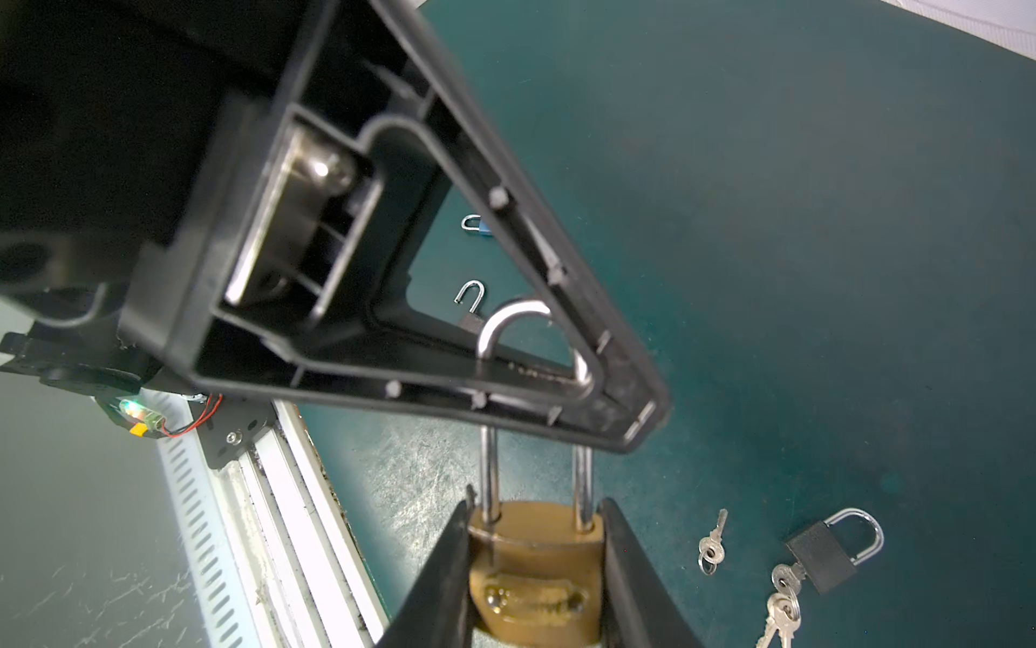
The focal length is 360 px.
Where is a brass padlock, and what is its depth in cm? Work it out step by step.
Location: (537, 543)
Edge pixels: (471, 536), (604, 538)
Size in pixels = sqrt((604 - 471)^2 + (538 - 536)^2) = 133 px
Real size: about 2.9 cm
Depth = focal length * real size / size in pixels = 360 * 2.9 / 133 = 7.8 cm
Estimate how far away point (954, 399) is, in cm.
25.8
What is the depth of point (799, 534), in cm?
24.3
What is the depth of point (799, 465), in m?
0.262
